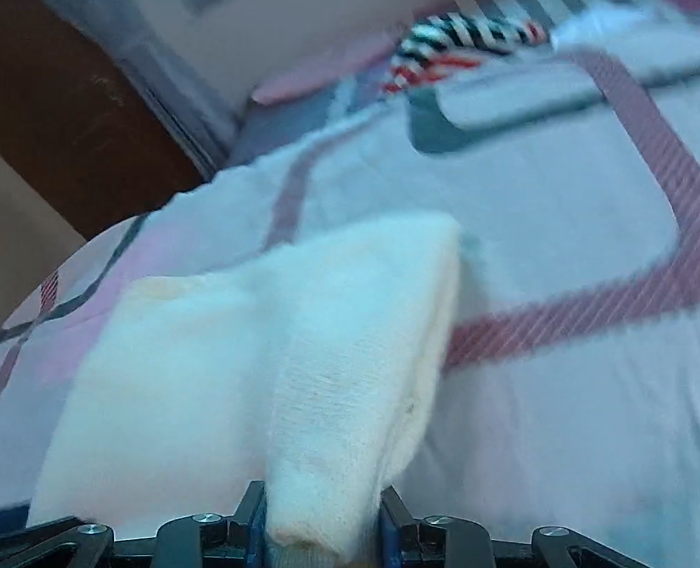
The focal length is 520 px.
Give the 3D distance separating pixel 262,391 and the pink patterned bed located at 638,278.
129 millimeters

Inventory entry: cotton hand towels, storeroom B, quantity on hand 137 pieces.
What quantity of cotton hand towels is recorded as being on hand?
137 pieces

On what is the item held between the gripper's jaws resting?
A patterned bed sheet

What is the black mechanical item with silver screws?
A gripper

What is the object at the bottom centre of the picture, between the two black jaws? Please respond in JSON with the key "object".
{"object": "cream-coloured cloth"}

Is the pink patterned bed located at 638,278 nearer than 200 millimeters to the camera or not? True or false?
True

